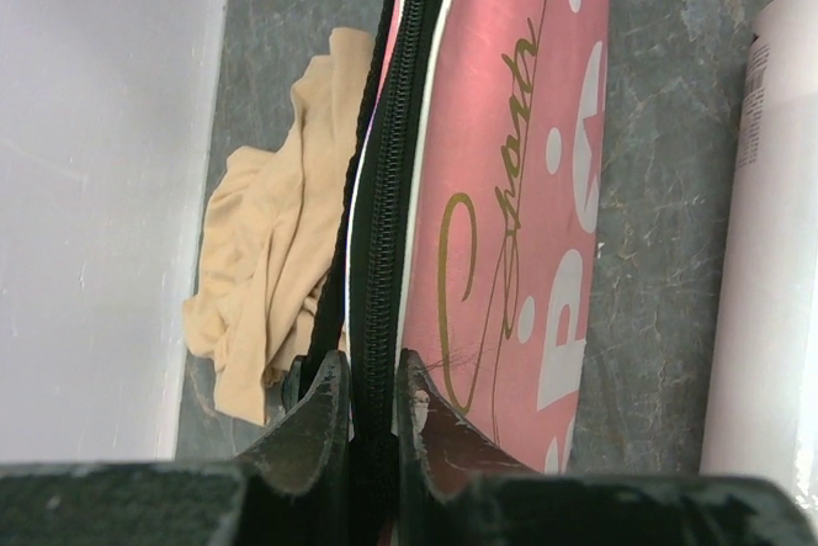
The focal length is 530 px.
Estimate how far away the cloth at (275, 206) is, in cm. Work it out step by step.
Real size ~ 32.1 cm
Endpoints: (226, 414), (310, 60)
Size in pixels = sqrt((310 - 226)**2 + (414 - 60)**2) = 364 px
Depth = focal length * real size / size in pixels = 530 * 32.1 / 364 = 46.7 cm
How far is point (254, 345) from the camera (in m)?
0.434
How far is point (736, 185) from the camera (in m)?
0.251
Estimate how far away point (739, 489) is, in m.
0.033
